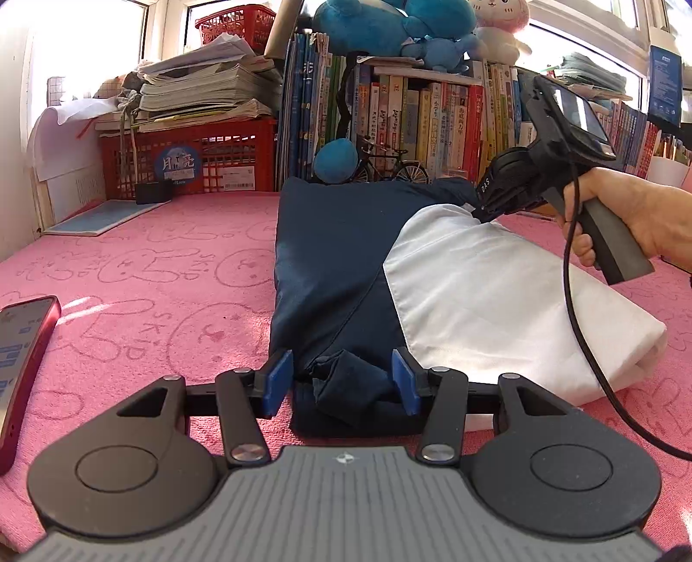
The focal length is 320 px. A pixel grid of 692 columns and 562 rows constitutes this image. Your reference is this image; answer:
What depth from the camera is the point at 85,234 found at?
0.34m

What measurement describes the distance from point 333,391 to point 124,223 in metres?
0.43

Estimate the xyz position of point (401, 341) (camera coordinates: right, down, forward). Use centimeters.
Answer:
(2.8, 3.0, 15.6)

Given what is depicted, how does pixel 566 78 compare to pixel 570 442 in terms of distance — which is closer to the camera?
pixel 570 442

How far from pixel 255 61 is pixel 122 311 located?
0.45 m

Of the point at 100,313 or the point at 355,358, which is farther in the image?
the point at 100,313

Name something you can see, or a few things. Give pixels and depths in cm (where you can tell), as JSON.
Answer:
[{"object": "pink mat", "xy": [151, 281], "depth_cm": 24.0}, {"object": "red phone", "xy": [25, 363]}]

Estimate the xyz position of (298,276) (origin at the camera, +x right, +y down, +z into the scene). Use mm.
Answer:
(-26, -2, 182)

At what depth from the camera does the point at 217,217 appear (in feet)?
1.33

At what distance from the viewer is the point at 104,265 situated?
26.2 centimetres

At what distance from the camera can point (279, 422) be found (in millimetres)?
136

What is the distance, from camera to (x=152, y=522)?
3.4 centimetres

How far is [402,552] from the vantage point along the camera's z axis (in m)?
0.03

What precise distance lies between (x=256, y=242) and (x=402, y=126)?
36.7 cm

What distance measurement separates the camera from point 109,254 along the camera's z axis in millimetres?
286

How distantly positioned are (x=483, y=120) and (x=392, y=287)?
53.8 centimetres

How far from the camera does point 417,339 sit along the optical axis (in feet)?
0.51

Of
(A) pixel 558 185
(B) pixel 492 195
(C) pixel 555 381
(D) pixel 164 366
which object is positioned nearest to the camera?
(C) pixel 555 381
